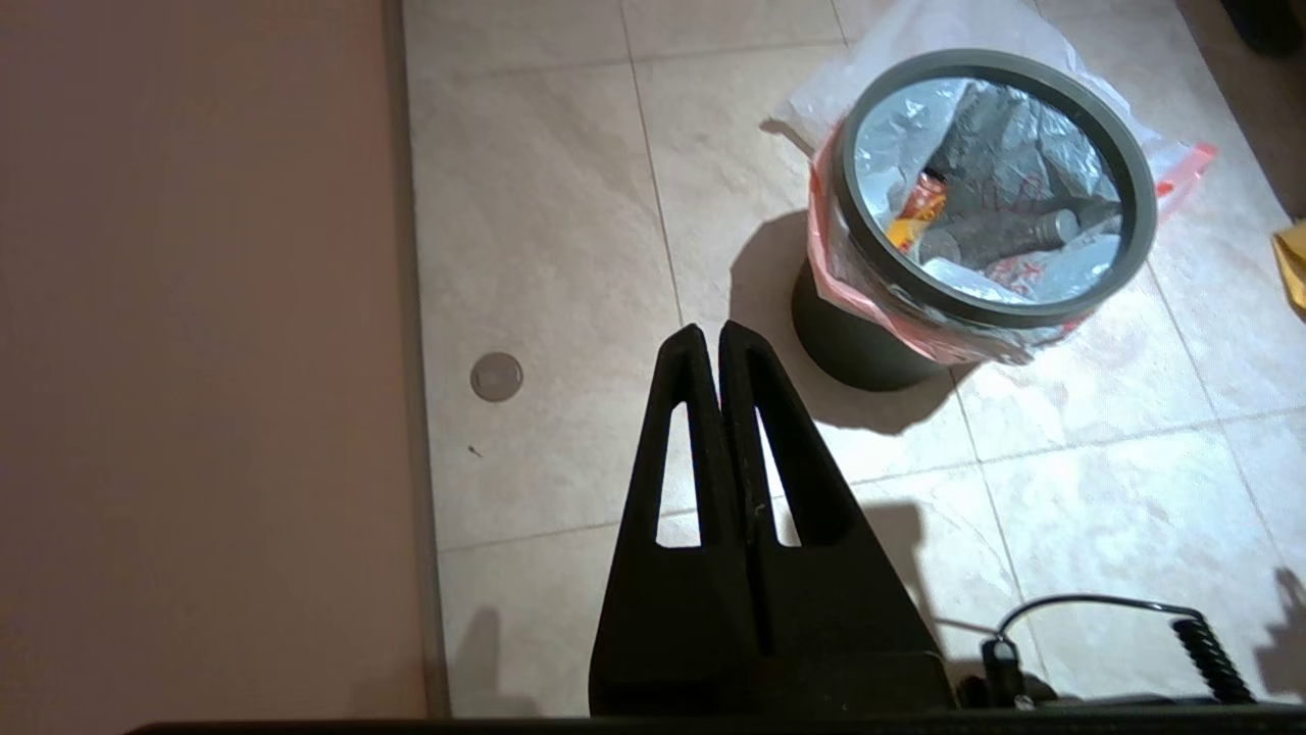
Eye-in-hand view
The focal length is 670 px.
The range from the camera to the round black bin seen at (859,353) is 67 cm.
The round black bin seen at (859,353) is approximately 25 cm in width.
